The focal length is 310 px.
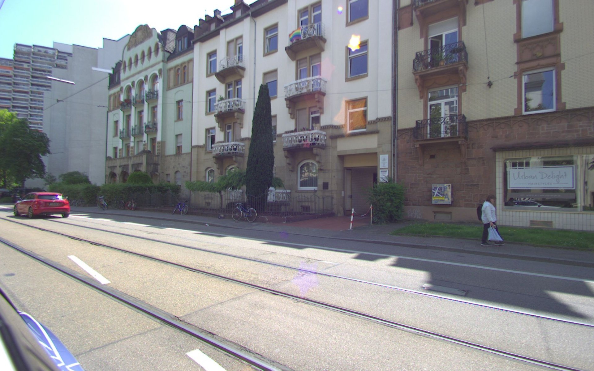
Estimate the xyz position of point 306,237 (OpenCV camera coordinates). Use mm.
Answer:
(555, 2007, 12015)

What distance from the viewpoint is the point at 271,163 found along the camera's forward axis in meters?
17.2

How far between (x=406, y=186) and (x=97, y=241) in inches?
579

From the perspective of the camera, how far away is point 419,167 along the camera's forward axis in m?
16.9

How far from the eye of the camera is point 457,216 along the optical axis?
51.3 feet

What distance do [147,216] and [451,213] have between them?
60.4 feet

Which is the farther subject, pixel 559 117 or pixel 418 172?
pixel 418 172

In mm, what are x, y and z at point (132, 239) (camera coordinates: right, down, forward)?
(-5306, 1776, 10237)

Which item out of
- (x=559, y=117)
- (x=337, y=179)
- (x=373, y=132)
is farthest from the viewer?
(x=337, y=179)

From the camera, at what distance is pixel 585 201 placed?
42.0 ft

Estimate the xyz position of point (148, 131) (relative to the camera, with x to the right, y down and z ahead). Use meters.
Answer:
(-15.56, -5.57, 33.33)

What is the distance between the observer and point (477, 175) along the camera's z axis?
1524 cm

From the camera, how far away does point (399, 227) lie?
14246 millimetres

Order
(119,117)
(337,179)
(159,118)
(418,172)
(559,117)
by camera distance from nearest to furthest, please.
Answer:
(559,117) → (418,172) → (337,179) → (159,118) → (119,117)

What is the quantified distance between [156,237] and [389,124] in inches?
531

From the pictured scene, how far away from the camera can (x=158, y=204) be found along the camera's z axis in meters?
27.0

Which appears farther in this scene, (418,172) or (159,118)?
(159,118)

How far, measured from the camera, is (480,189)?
49.6 feet

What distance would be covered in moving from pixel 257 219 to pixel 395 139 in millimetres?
9026

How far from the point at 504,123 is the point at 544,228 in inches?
194

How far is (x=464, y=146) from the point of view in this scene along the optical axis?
49.8ft

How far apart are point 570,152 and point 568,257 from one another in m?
7.61

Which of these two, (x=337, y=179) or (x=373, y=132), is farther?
(x=337, y=179)
